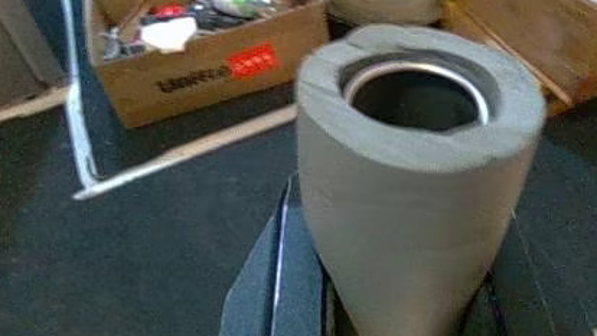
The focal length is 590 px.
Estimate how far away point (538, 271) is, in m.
0.075
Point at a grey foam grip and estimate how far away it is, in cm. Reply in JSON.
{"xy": [410, 204], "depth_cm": 6.1}
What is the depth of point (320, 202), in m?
0.066
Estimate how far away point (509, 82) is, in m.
0.068
